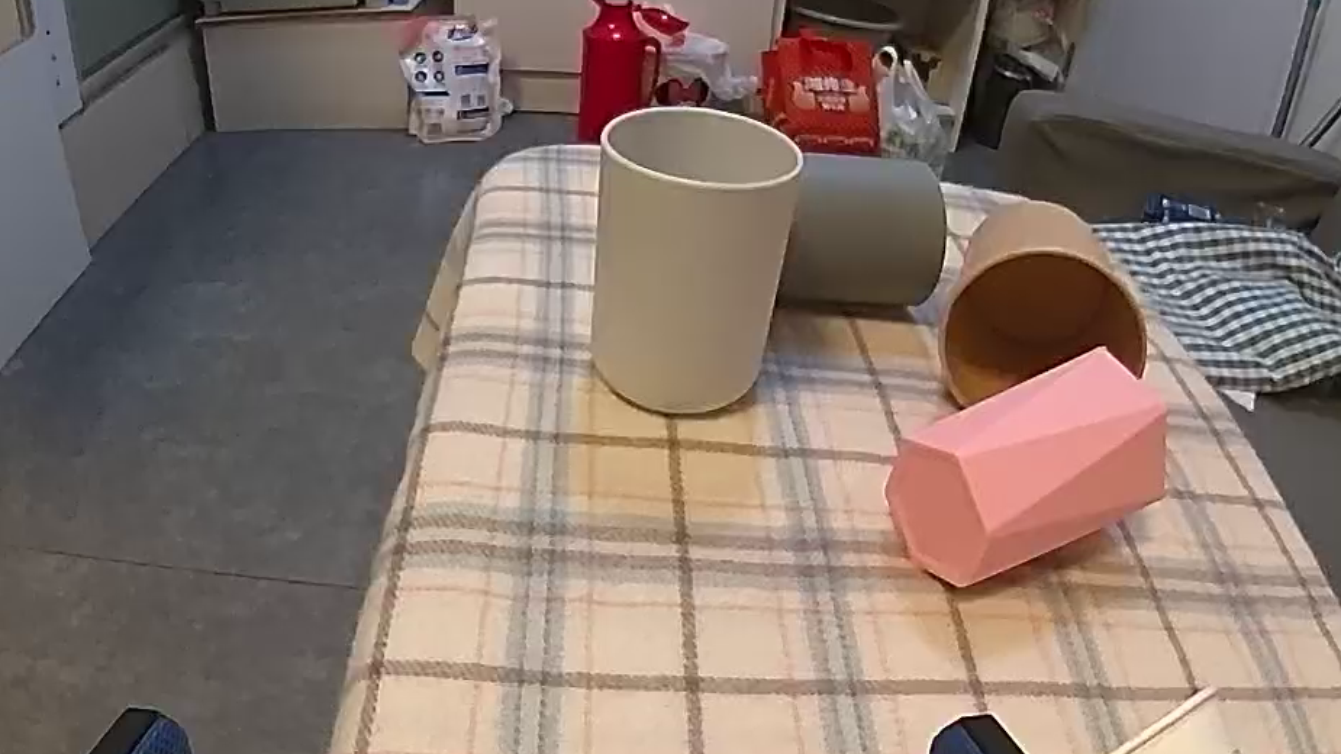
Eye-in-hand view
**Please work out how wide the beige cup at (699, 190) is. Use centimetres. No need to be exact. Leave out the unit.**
7

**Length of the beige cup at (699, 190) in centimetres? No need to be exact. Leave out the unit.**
12

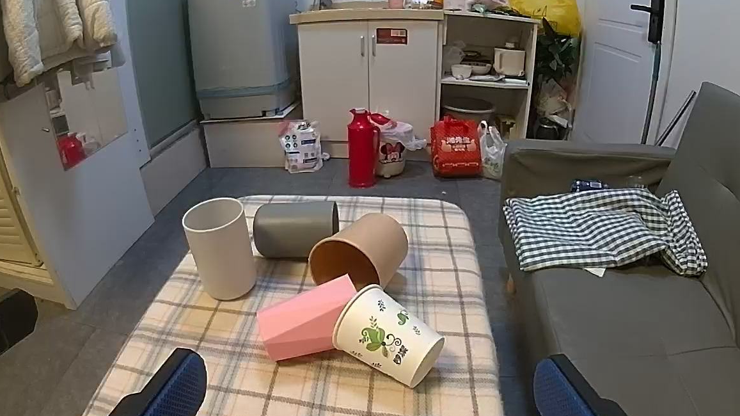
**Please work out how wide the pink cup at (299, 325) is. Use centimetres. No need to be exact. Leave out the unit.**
6

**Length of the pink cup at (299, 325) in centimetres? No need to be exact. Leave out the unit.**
8

